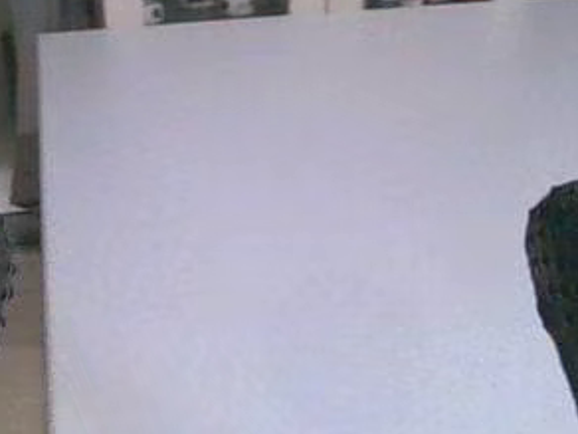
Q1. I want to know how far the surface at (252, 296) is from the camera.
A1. 40.2 cm

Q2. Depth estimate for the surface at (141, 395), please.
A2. 33.2 cm

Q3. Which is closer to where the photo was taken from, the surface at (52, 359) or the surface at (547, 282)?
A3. the surface at (547, 282)

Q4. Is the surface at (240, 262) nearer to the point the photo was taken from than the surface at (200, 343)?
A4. no

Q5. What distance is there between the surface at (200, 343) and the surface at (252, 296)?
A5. 4.5 cm

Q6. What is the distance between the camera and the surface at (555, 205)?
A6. 10.0 cm

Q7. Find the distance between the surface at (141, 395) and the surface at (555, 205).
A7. 26.1 cm

